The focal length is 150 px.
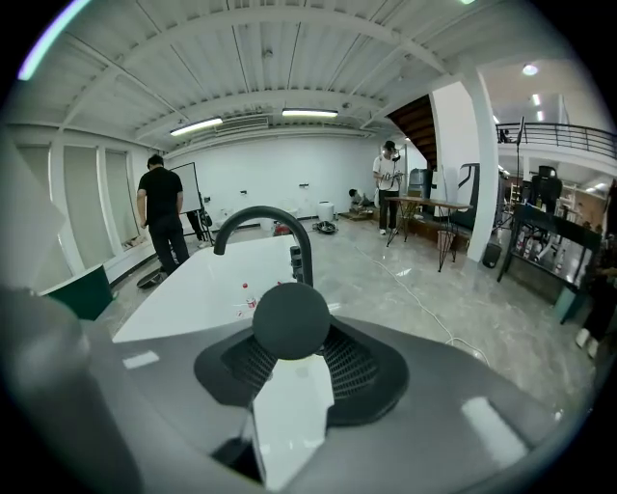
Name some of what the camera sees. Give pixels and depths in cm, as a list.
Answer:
- faucet [307, 253]: 31.8 cm

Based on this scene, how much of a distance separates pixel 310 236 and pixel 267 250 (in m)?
1.931

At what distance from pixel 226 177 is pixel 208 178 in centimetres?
55.2

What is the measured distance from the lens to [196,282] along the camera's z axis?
821mm

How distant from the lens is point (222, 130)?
280.0cm

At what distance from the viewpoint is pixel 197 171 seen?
3.513 metres

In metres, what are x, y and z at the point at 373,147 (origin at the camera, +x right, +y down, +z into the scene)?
(2.350, -3.294, 4.216)

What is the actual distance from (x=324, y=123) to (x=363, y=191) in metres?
2.531

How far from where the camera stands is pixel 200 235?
3071 millimetres

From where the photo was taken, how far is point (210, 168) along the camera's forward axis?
3.586 metres

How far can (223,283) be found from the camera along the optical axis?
1015 mm

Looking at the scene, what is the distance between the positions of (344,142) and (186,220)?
17.285 feet

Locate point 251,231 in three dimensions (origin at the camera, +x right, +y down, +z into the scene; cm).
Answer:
(-154.5, -34.0, 401.9)

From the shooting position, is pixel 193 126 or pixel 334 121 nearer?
pixel 193 126

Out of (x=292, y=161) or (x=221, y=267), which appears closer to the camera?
(x=221, y=267)

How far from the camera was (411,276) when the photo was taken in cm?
137.7

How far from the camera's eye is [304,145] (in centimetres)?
389.6

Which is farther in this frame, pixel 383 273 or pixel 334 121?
pixel 334 121
